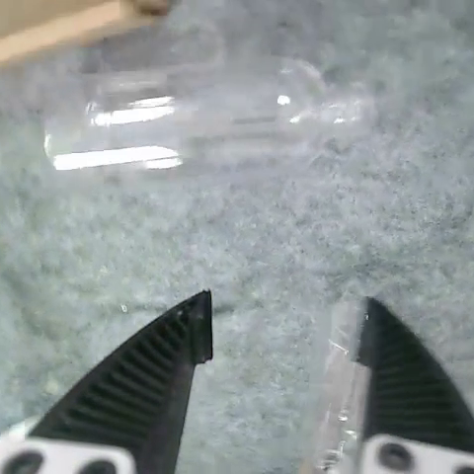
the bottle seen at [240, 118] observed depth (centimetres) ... 19
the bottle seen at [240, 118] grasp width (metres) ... 0.04
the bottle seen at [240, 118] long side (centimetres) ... 14
